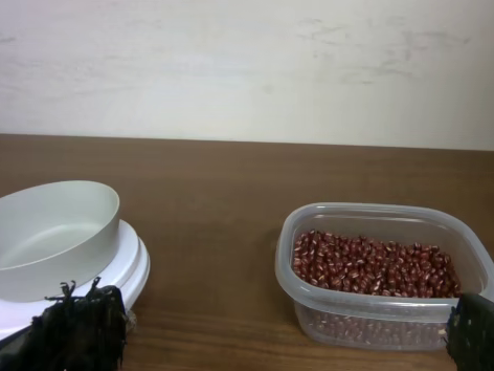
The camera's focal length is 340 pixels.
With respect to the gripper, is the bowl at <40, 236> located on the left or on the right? Left
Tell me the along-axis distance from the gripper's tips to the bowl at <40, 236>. 0.194 metres
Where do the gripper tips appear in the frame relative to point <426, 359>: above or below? Above
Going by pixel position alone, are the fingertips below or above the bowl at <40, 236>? Below
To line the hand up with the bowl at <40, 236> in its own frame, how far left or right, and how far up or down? Left: 0.239 metres; down: 0.108 metres
